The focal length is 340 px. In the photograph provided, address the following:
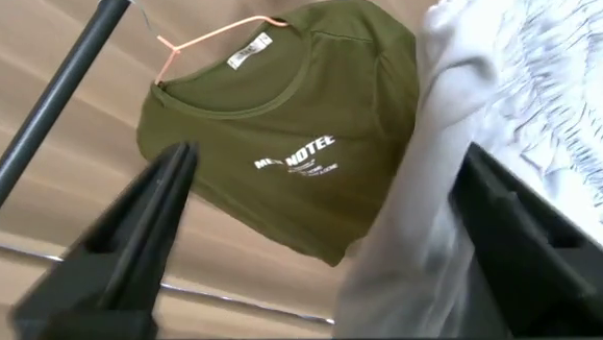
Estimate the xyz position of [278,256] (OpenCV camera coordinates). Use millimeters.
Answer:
(-54, 204, 806)

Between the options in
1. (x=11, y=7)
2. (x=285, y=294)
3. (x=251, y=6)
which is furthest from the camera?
(x=285, y=294)

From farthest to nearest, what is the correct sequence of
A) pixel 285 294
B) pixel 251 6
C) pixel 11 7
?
1. pixel 285 294
2. pixel 251 6
3. pixel 11 7

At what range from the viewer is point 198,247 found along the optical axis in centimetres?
65.7

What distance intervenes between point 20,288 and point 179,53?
1.376 ft

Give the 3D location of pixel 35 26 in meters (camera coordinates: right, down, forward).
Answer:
(-0.341, -0.184, 0.421)

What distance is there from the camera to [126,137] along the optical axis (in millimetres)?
536

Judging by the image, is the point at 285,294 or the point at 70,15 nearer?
the point at 70,15

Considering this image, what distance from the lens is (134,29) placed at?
0.505 meters

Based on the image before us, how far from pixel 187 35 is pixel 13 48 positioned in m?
0.238

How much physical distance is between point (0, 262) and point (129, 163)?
0.211m

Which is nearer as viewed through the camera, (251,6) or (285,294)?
(251,6)

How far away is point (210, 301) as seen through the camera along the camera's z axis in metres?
0.697

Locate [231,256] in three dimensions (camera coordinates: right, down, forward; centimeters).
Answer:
(-14.7, 18.1, 71.4)

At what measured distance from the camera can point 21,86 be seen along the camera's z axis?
0.434m

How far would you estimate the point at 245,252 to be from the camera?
0.734 meters

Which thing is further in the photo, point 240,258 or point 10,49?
point 240,258

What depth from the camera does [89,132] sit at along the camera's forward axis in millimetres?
499

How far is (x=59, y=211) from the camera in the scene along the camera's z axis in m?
0.491

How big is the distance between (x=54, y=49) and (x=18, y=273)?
316 mm

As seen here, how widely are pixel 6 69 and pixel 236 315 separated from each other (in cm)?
60.6

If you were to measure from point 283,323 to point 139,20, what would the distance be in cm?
73.8

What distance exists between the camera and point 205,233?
2.156ft
